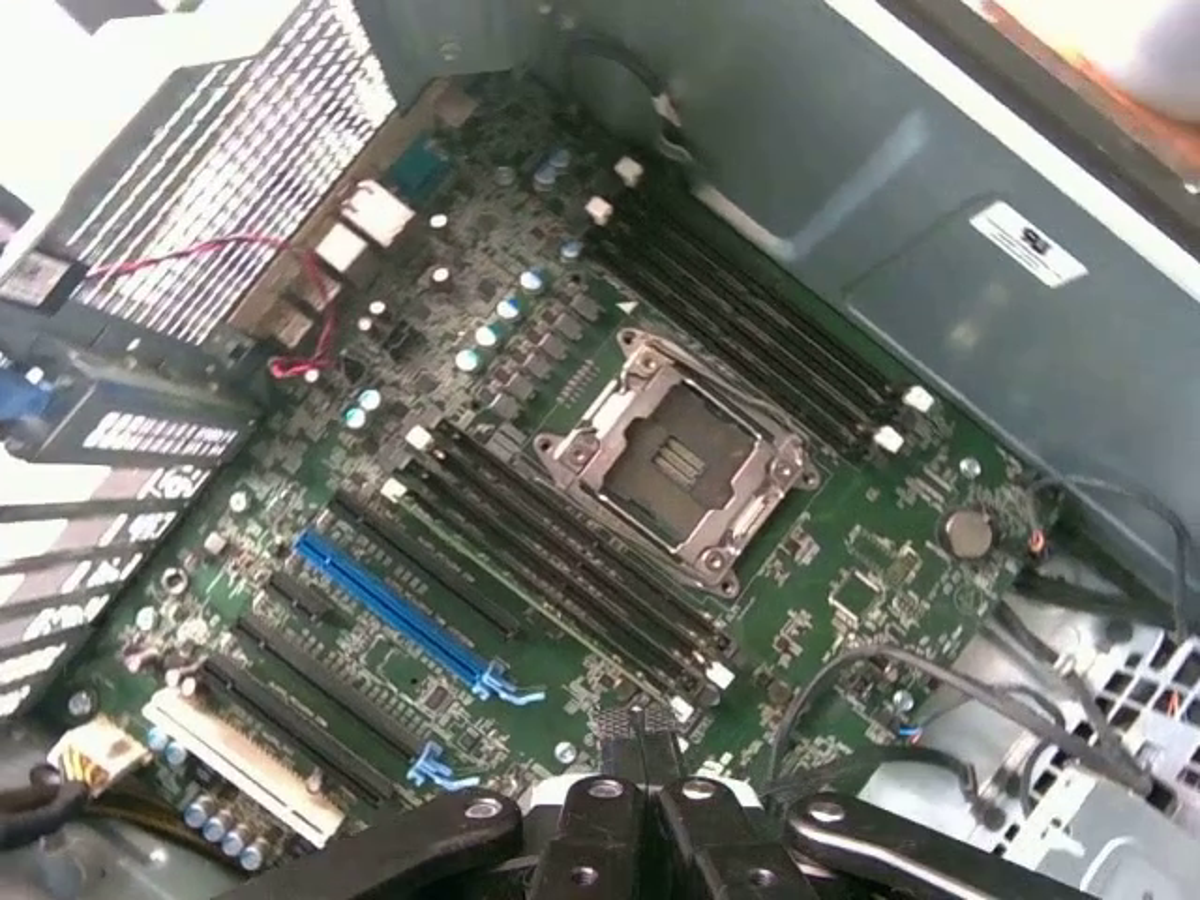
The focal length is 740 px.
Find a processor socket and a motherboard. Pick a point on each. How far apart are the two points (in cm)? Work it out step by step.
Processor socket: pixel (677, 458), depth ≈ 30.7 cm
Motherboard: pixel (597, 469), depth ≈ 29.7 cm
Difference in the image plane ≈ 3.4 cm
Depth difference = 30.7 - 29.7 = 1.0 cm
Total distance = sqrt(difference in the image plane^2 + depth difference^2) = sqrt(3.4^2 + 1.0^2) = 3.5 cm
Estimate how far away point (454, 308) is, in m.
0.305
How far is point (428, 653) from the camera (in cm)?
29.9
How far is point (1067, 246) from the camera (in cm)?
19.3
